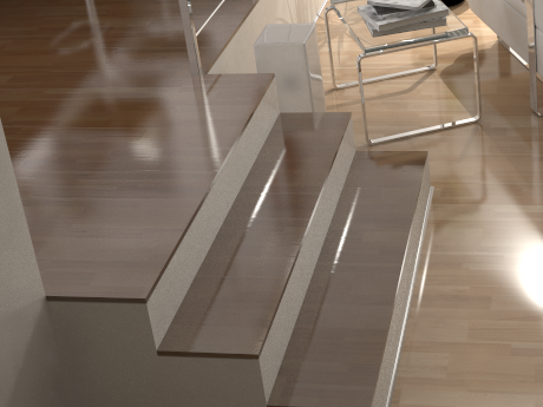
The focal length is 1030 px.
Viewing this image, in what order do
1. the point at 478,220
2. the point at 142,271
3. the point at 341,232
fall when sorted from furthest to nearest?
the point at 478,220 > the point at 341,232 > the point at 142,271

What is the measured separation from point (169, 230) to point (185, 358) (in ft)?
1.12

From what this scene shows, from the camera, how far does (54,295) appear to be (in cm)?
258

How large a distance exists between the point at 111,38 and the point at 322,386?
185 centimetres

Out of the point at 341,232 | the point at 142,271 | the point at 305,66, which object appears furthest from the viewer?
the point at 305,66

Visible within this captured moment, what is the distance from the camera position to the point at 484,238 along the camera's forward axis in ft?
10.8

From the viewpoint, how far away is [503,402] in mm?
2692

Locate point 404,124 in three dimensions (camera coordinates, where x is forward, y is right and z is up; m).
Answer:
(4.00, 0.51, 0.30)

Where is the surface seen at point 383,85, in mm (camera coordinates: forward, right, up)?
(4315, 465, 489)

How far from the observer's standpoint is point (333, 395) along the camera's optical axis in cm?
259

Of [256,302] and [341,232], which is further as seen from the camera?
[341,232]

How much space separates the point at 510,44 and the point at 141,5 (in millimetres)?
1510

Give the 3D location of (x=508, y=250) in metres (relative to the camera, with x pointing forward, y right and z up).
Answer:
(3.22, 0.73, -0.15)

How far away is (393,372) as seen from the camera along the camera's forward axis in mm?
2837

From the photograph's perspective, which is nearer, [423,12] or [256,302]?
[256,302]

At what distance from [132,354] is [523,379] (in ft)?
3.25

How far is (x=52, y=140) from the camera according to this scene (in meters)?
3.28

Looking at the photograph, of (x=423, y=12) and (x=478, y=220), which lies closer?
(x=478, y=220)

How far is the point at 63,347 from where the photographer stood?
266 cm

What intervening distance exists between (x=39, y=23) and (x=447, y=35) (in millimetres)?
1649

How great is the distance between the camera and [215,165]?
3000 millimetres

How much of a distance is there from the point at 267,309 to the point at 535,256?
963mm

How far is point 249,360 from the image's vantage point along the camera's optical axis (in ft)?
8.33
